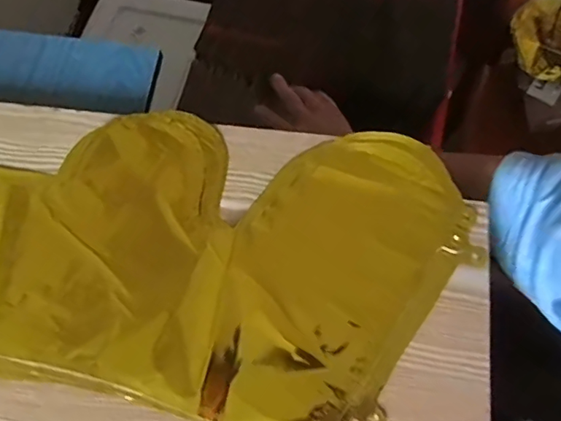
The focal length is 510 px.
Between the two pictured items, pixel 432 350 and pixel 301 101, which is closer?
pixel 432 350

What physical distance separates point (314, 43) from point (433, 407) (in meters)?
0.69

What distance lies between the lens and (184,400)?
316 mm

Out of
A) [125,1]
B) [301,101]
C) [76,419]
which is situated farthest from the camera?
[125,1]

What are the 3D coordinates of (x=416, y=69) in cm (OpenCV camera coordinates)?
(22.5, -23.2, 85.0)

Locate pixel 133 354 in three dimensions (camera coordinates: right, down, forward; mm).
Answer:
(-95, 94, 329)

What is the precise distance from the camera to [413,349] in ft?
1.08

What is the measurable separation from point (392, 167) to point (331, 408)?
173 mm

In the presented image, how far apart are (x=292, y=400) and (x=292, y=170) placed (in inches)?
6.37

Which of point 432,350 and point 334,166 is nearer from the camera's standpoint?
point 432,350

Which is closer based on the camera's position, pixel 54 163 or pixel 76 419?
pixel 76 419

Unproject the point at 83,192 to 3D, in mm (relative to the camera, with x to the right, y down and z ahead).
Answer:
(-143, -12, 375)

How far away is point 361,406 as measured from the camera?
0.32 metres

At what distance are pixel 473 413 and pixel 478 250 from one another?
10.8cm

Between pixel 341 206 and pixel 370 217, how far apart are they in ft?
0.07

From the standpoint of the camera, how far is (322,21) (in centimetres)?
84.6

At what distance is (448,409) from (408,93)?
661 mm

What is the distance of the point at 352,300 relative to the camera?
1.108 feet

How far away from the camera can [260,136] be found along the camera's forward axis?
392 millimetres

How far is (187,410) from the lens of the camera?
314 mm

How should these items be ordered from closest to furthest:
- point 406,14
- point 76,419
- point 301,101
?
point 76,419 → point 301,101 → point 406,14

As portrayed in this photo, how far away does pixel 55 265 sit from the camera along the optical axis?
1.158 feet

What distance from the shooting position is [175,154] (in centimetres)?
38.7
